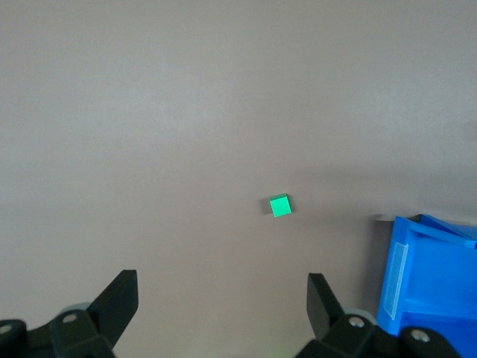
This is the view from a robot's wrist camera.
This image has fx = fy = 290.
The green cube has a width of 3.5 cm.
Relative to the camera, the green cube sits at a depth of 57.3 cm.
